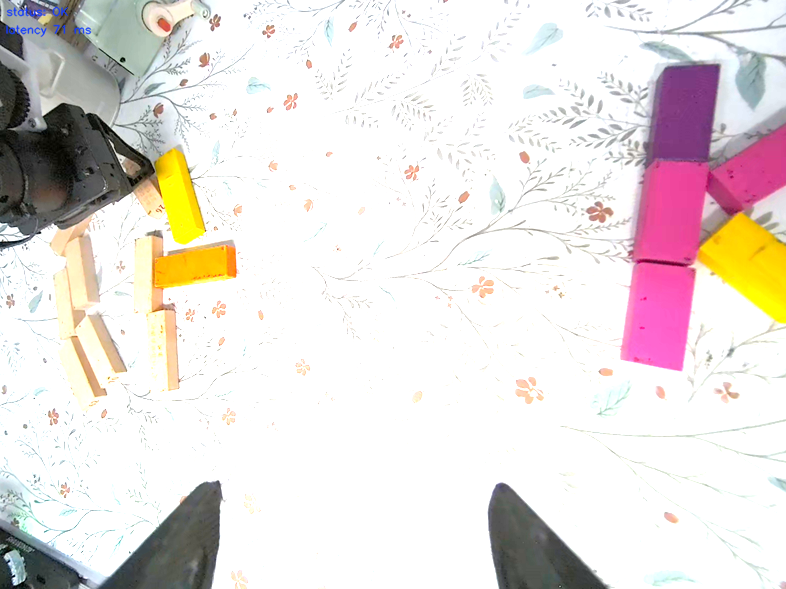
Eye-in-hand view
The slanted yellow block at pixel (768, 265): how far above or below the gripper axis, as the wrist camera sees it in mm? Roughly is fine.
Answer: Target offset 11 mm up.
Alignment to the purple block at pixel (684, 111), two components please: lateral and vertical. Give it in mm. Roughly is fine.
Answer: Just 209 mm right and 86 mm up.
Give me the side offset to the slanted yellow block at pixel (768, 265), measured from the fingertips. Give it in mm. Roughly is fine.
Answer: 240 mm right, approximately.
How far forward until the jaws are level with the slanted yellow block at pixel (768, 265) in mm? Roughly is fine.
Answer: 136 mm more.
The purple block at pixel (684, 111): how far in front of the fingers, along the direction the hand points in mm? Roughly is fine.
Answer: Around 196 mm forward.
